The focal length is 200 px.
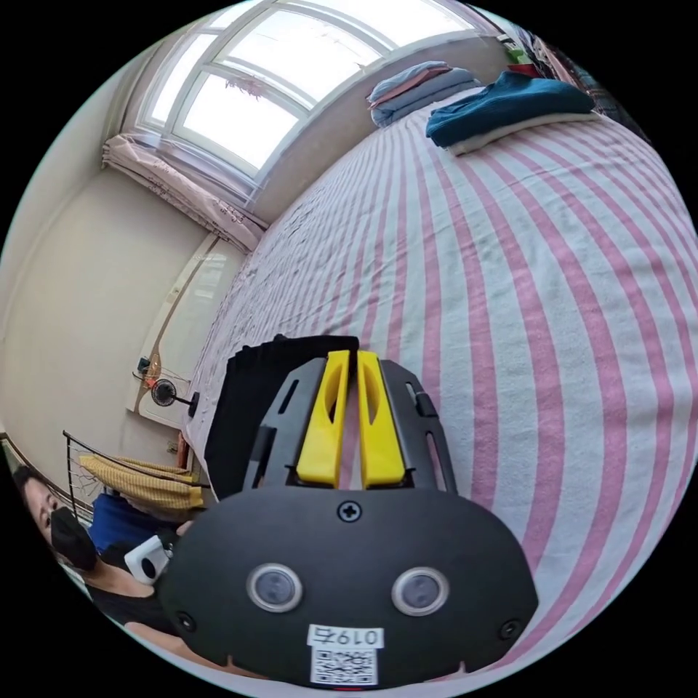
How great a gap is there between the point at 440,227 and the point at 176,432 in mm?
3070

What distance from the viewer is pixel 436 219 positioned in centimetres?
26.8

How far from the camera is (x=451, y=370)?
0.180 m

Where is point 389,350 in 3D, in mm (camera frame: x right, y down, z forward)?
(44, -8, 249)

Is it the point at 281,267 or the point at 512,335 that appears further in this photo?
the point at 281,267

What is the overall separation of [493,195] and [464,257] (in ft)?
0.437

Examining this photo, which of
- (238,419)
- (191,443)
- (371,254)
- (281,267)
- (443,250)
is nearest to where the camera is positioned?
(443,250)

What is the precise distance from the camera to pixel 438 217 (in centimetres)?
26.8

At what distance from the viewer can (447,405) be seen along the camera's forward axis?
17.1 centimetres

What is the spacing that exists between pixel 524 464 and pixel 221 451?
75.8cm

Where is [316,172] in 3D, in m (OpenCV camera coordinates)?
(-0.408, -2.061, 1.734)

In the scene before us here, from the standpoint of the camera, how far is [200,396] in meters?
1.522

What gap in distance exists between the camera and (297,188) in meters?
1.950

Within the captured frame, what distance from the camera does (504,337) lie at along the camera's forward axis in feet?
0.494

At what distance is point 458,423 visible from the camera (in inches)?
6.23

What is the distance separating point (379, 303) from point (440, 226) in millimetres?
154

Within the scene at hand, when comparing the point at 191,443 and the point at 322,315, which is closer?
the point at 322,315

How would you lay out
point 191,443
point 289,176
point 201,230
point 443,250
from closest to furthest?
point 443,250 → point 191,443 → point 289,176 → point 201,230

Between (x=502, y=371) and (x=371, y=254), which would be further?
(x=371, y=254)

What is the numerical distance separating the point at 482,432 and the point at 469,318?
0.109 metres

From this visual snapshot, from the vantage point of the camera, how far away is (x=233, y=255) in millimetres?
2609

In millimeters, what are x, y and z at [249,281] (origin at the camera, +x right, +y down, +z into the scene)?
(-961, -701, 1686)
